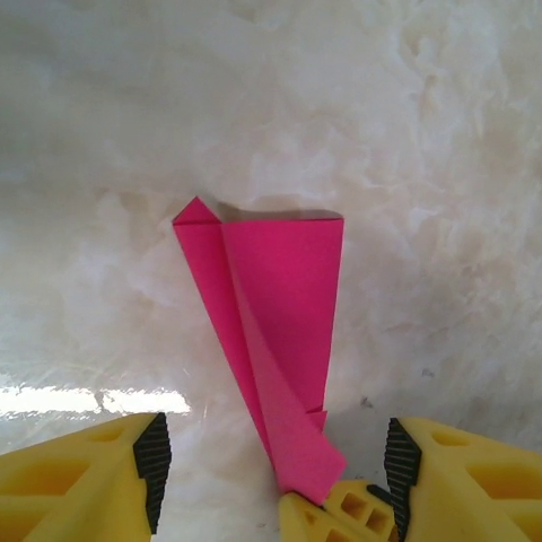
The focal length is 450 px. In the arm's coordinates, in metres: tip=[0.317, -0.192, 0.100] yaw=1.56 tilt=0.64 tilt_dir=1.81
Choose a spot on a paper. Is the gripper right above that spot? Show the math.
Paper: at (265, 273)
Spot straight below the gripper: (138, 308)
Offset right in the picture ≈ 0.053 m
Offset up in the picture ≈ 0.006 m
Picture right, in the arm's axes = (cos(yaw), sin(yaw)) = (cos(1.56), sin(1.56)) = (0.011, 1.000)
Picture up, in the arm's axes = (-sin(yaw), cos(yaw)) = (-1.000, 0.011)
Move = offset right × picture right + offset up × picture up = 0.053 × (0.011, 1.000) + 0.006 × (-1.000, 0.011) = (-0.005, 0.053) m
Target = tip + move = (0.317, -0.192) + (-0.005, 0.053) = (0.312, -0.139) m
Distance to move = √((-0.005)² + 0.053²) = 0.053 m
Lined up (within 0.02 m)? 0.053 ≥ 0.02, so no
